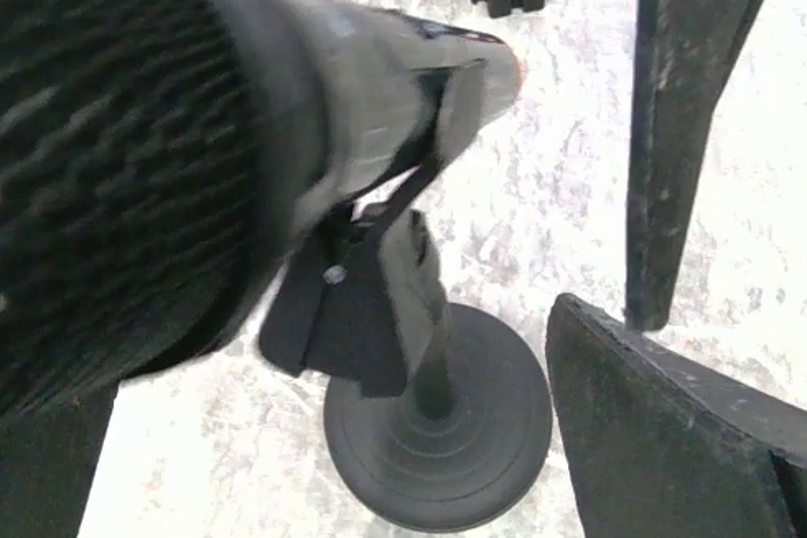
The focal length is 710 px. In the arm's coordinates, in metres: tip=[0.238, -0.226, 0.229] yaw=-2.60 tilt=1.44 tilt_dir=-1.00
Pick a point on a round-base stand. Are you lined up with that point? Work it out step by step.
Round-base stand: pixel (437, 451)
Going straight down, the gripper lands at: (351, 335)
Gap right in the image ~ 0.003 m
Gap up in the image ~ 0.019 m (as if seen from straight overhead; perspective puts the point's pixel below the landing spot)
Image right, in the arm's axes = (cos(yaw), sin(yaw)) = (cos(-2.60), sin(-2.60)) = (-0.857, -0.516)
Image up, in the arm's axes = (-sin(yaw), cos(yaw)) = (0.516, -0.857)
Move = gap right * image right + gap up * image up = 0.003 * (-0.857, -0.516) + 0.019 * (0.516, -0.857) = (0.007, -0.018) m
Goal = tip + move = (0.238, -0.226) + (0.007, -0.018) = (0.245, -0.244) m
Distance to move = sqrt(0.007**2 + (-0.018)**2) = 0.019 m
Lined up (within 0.02 m)? 0.019 < 0.02, so yes
